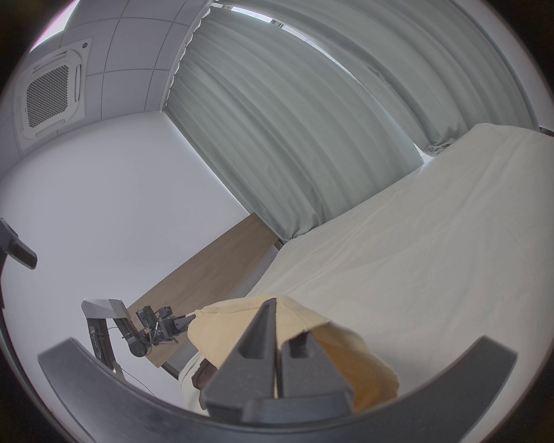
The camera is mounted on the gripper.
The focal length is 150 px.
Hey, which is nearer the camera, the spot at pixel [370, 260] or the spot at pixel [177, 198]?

spot at pixel [370, 260]

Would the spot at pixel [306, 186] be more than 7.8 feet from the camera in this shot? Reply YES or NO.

NO.

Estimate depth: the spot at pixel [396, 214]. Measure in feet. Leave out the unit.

1.9

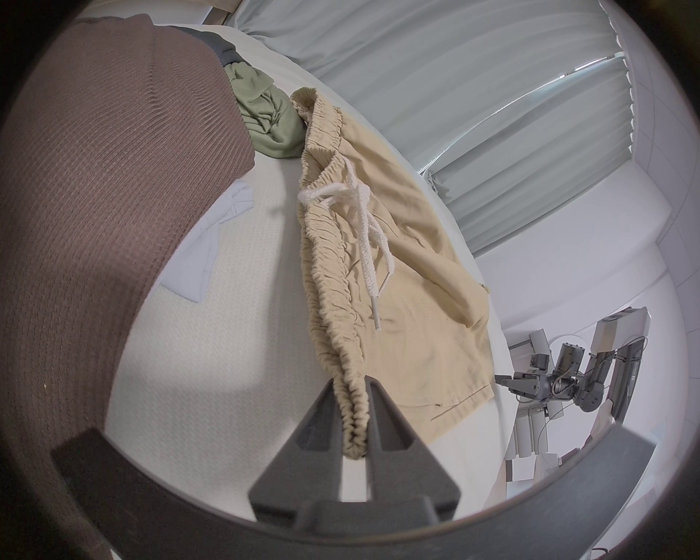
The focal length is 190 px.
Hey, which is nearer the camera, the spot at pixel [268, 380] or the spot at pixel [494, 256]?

spot at pixel [268, 380]

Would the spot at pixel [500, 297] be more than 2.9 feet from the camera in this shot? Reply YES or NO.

YES.

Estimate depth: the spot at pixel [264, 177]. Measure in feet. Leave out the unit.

0.4

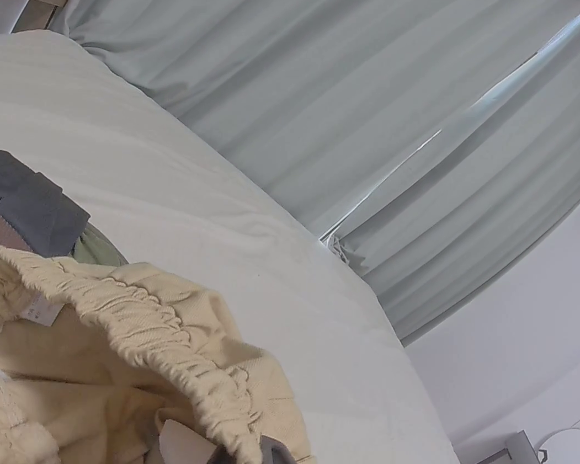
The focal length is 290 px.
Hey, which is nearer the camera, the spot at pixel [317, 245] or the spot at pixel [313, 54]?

spot at pixel [313, 54]

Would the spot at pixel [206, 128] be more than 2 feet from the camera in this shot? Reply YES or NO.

YES.

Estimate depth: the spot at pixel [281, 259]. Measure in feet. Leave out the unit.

2.3

